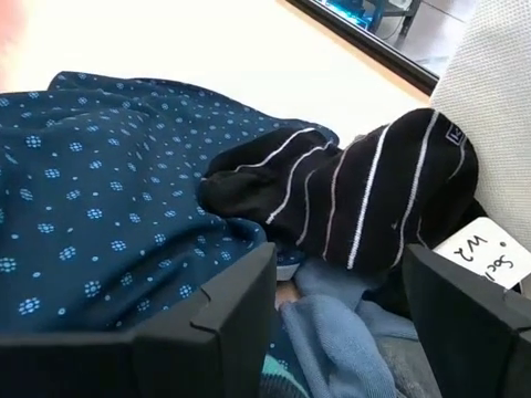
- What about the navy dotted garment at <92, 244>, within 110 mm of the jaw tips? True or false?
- True
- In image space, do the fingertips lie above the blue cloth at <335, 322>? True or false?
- True.
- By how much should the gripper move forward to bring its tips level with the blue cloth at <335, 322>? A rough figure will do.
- 34 mm more.
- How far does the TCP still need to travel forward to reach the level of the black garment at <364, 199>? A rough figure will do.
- Estimated 58 mm.
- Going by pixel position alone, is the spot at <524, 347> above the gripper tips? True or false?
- False.
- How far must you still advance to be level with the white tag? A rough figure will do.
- 60 mm in the pointing direction.
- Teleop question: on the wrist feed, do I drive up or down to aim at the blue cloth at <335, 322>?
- It has to go down to point at the blue cloth at <335, 322>.
